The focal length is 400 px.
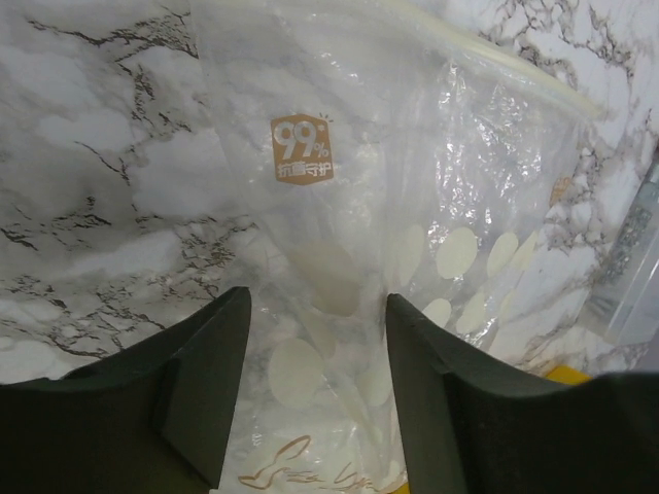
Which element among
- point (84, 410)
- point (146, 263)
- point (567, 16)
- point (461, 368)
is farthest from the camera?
point (567, 16)

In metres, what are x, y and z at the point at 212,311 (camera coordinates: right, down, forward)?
(-0.035, 0.017, 0.116)

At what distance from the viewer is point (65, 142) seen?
0.13m

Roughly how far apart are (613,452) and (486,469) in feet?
0.09

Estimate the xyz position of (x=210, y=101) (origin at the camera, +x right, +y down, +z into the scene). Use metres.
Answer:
(-0.047, -0.058, 0.155)

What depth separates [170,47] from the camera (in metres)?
0.14

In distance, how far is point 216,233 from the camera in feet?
0.58

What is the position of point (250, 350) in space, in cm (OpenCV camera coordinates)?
(-4.3, 5.2, 21.1)

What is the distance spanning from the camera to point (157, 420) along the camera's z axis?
0.07 meters

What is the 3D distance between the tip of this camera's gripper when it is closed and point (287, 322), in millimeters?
74

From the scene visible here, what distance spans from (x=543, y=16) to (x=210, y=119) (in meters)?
0.22

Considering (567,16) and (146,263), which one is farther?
(567,16)

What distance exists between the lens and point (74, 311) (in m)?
0.16

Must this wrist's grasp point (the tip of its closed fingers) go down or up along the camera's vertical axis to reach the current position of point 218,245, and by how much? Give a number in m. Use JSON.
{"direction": "up", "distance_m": 0.022}

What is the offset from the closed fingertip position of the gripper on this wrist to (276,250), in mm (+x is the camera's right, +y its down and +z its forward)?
(-21, -19, 48)

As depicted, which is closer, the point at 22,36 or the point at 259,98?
the point at 22,36

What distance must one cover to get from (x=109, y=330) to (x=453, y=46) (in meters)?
0.21

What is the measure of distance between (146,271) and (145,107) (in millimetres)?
64

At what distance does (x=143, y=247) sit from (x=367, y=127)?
118 mm

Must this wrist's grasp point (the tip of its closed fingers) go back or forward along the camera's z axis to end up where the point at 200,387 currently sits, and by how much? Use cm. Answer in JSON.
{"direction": "back", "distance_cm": 5.4}

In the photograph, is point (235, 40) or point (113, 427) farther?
point (235, 40)

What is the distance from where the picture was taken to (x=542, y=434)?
0.04 meters

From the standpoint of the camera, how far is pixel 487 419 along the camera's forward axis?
5.1 centimetres

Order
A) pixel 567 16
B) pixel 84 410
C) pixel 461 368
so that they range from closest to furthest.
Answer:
1. pixel 84 410
2. pixel 461 368
3. pixel 567 16

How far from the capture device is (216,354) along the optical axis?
0.11 m

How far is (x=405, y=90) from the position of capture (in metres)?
0.20
